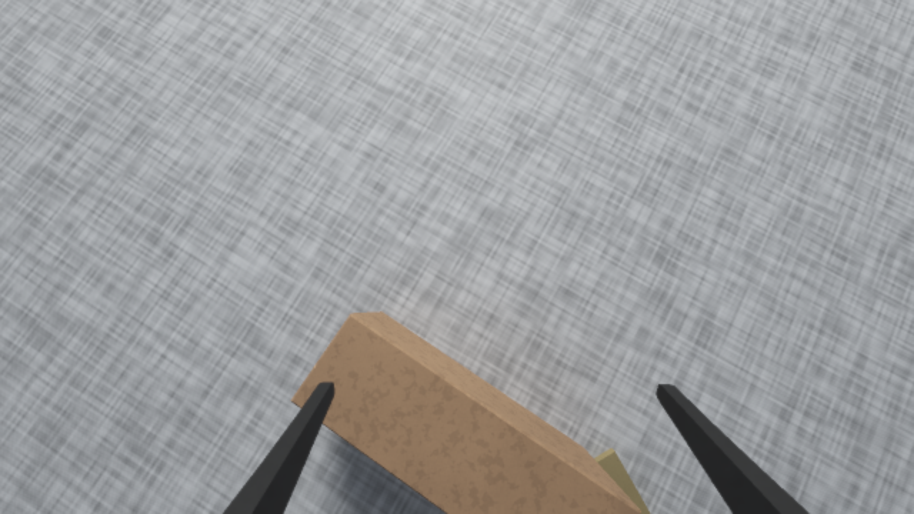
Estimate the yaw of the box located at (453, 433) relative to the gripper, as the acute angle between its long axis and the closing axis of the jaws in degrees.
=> approx. 33°
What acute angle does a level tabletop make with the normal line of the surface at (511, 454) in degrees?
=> approx. 90°
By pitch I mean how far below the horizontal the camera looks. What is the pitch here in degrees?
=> approx. 81°
